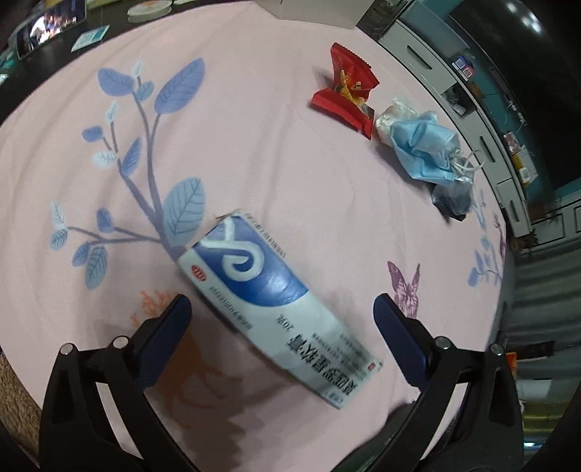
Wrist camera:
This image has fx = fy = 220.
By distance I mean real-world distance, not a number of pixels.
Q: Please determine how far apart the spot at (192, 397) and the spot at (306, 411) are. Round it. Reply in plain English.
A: 8 centimetres or so.
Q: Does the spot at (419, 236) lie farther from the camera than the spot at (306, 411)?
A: yes
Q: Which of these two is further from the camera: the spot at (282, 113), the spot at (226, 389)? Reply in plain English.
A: The spot at (282, 113) lies farther out.
